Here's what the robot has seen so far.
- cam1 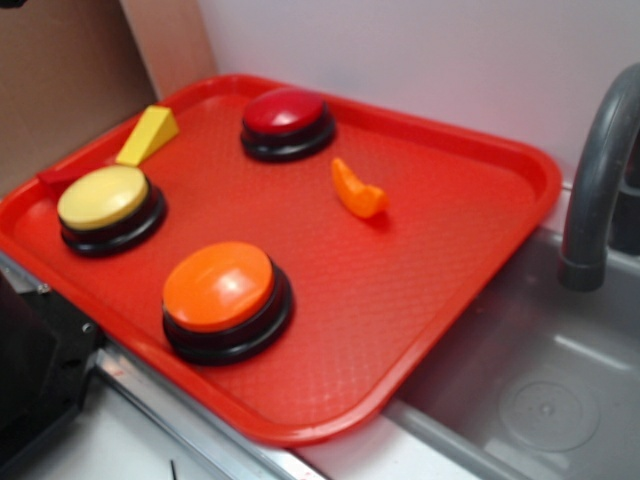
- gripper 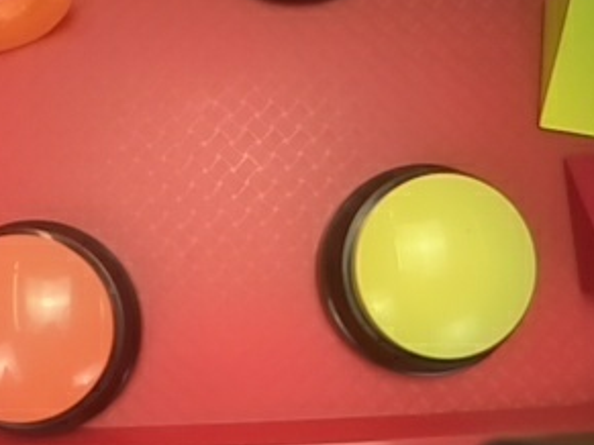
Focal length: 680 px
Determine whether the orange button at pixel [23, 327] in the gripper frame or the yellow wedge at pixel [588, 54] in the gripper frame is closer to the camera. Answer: The orange button
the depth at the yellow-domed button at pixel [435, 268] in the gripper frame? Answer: Around 25.8 centimetres
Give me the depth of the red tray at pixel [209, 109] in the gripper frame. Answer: Around 29.6 centimetres
